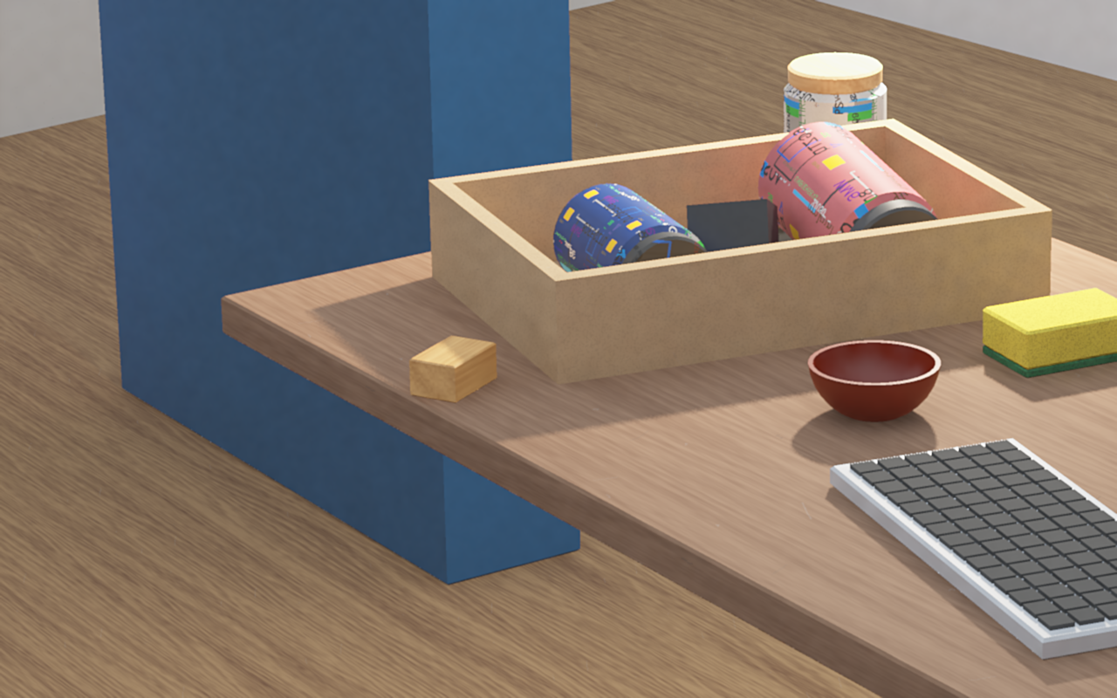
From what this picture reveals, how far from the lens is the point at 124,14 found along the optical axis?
206.47 inches

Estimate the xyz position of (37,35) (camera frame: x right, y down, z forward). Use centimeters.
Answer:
(-88.1, -53.0, 669.0)

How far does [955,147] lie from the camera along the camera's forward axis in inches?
256.65

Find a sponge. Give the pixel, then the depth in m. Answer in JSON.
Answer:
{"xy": [1052, 332], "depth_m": 2.711}

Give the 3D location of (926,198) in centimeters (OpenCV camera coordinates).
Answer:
(27.8, -11.4, 298.8)

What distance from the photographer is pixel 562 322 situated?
271.0 centimetres

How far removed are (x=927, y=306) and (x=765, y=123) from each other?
12.726 ft

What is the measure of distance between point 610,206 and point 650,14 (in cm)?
456.7

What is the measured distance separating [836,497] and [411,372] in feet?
1.130

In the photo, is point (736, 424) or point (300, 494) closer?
point (736, 424)

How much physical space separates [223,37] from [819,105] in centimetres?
203.7

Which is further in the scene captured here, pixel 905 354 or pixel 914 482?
pixel 905 354

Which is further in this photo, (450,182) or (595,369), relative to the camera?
(450,182)

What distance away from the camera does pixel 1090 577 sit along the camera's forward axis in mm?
2343

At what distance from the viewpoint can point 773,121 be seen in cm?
668.3

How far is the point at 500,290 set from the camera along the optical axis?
2810 mm

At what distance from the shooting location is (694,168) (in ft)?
9.811

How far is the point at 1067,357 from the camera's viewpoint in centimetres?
272.3

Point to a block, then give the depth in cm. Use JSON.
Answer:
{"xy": [453, 369], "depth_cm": 268.4}
